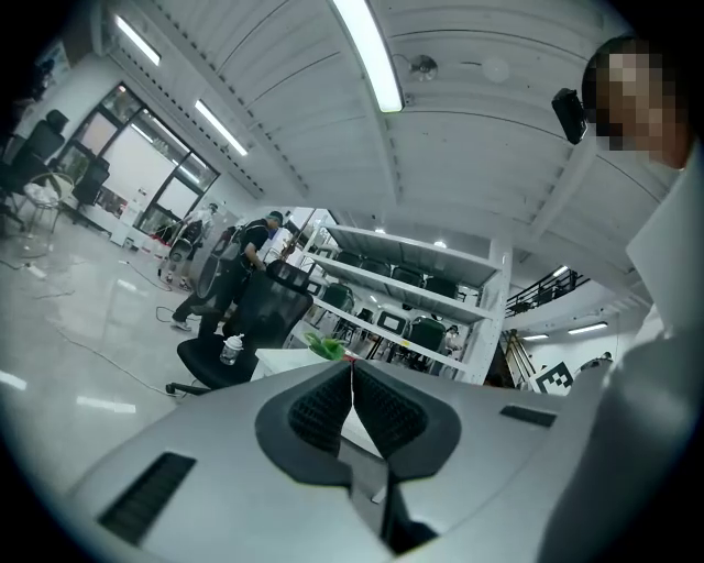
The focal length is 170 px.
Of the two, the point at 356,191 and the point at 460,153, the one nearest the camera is the point at 460,153.
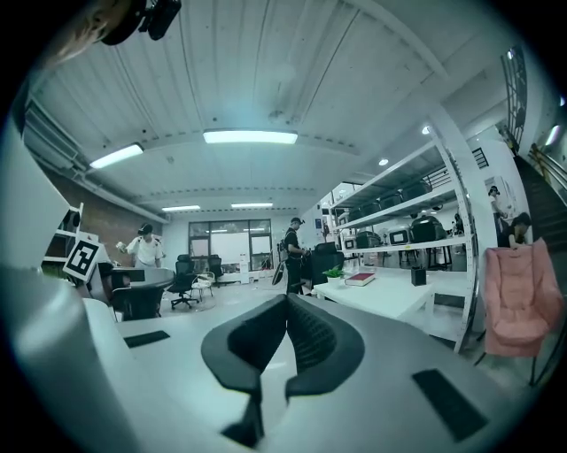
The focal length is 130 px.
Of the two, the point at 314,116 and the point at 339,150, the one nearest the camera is the point at 314,116.
